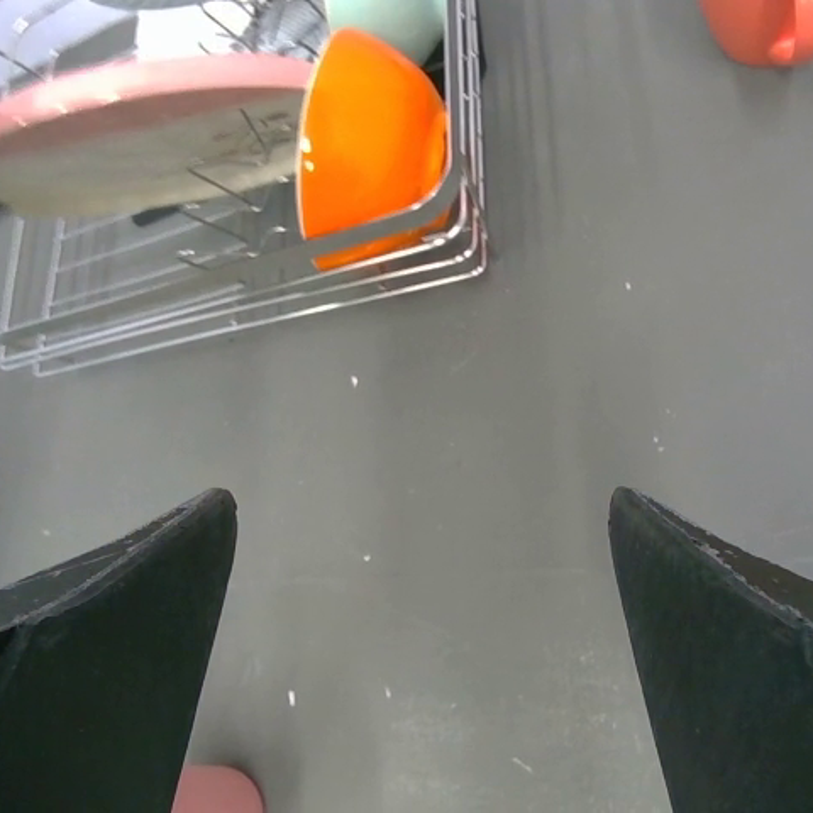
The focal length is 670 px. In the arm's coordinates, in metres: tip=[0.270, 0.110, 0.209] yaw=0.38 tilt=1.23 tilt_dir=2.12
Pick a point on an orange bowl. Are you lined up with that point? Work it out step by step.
Orange bowl: at (373, 126)
Where the gripper would land if lowered vertically: (601, 572)
Gap right in the image ~ -0.059 m
Gap up in the image ~ 0.184 m
Image right, in the arm's axes = (cos(yaw), sin(yaw)) = (cos(0.38), sin(0.38)) = (0.929, 0.371)
Image up, in the arm's axes = (-sin(yaw), cos(yaw)) = (-0.371, 0.929)
Move = gap right * image right + gap up * image up = -0.059 * (0.929, 0.371) + 0.184 * (-0.371, 0.929) = (-0.123, 0.149) m
Goal = tip + move = (0.270, 0.110) + (-0.123, 0.149) = (0.147, 0.259) m
Distance to move = sqrt((-0.123)**2 + 0.149**2) = 0.193 m
Lined up (within 0.02 m)? 0.193 >= 0.02, so no
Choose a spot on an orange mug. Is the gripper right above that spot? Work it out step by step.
Orange mug: at (761, 33)
Where the gripper would land if lowered vertically: (601, 572)
Gap right in the image ~ 0.106 m
Gap up in the image ~ 0.244 m
Image right, in the arm's axes = (cos(yaw), sin(yaw)) = (cos(0.38), sin(0.38)) = (0.929, 0.371)
Image up, in the arm's axes = (-sin(yaw), cos(yaw)) = (-0.371, 0.929)
Move = gap right * image right + gap up * image up = 0.106 * (0.929, 0.371) + 0.244 * (-0.371, 0.929) = (0.008, 0.266) m
Goal = tip + move = (0.270, 0.110) + (0.008, 0.266) = (0.278, 0.376) m
Distance to move = sqrt(0.008**2 + 0.266**2) = 0.266 m
Lined up (within 0.02 m)? 0.266 >= 0.02, so no
